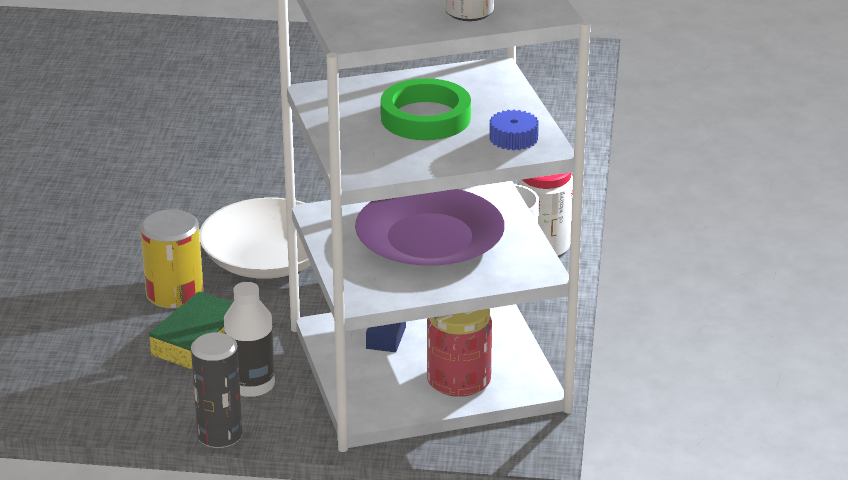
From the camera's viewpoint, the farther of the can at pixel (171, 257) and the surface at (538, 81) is the surface at (538, 81).
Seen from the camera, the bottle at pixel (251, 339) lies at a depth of 8.3 ft.
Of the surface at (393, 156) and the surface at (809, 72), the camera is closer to the surface at (393, 156).
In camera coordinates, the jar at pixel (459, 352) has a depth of 8.2 ft.
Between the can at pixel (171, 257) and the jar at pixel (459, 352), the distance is 1.4 ft.
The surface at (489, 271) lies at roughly 8.1 ft from the camera.
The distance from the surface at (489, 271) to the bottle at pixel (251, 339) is 1.0 ft.
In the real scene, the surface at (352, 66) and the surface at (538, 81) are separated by 3.5 ft, point to point.
